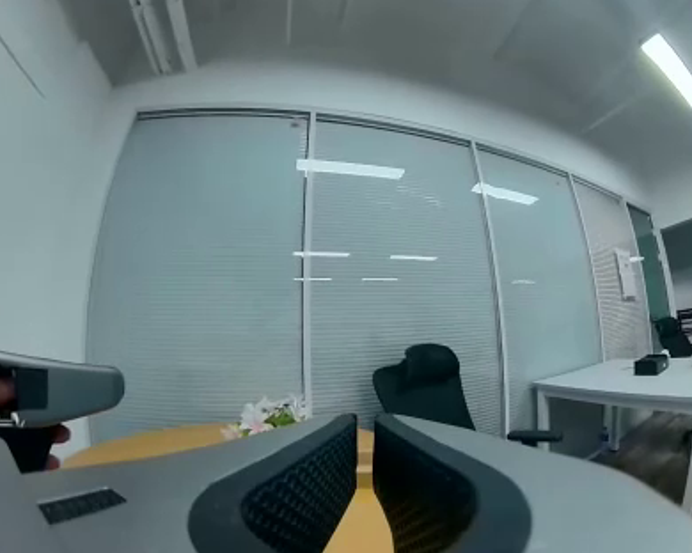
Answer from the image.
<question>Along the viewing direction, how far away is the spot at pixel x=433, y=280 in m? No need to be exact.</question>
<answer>~1.3 m</answer>
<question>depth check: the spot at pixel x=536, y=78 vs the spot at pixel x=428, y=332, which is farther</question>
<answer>the spot at pixel x=536, y=78</answer>
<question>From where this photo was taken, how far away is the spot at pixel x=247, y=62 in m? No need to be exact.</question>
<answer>~1.4 m</answer>
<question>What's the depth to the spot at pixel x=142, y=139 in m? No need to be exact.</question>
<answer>~1.2 m</answer>
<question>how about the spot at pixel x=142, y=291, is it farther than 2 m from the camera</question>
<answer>no</answer>
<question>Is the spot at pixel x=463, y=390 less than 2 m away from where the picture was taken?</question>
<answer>yes</answer>
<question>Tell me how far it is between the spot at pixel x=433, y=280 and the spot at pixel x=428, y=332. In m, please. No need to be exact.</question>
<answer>~0.3 m</answer>
